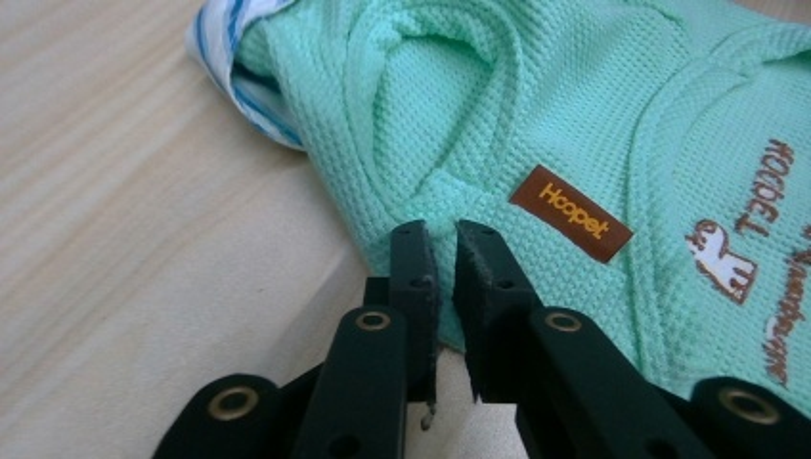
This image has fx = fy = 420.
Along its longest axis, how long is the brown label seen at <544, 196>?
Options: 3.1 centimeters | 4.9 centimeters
3.1 centimeters
